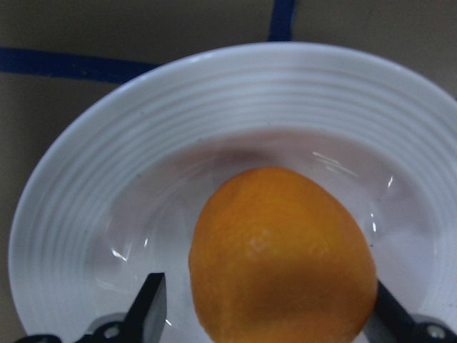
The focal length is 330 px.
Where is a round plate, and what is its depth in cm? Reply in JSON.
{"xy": [113, 199], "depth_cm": 13.7}
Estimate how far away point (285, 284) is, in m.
0.105
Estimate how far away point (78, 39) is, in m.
0.135
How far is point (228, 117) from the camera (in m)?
0.121
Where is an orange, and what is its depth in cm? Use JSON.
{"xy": [281, 264], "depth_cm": 10.5}
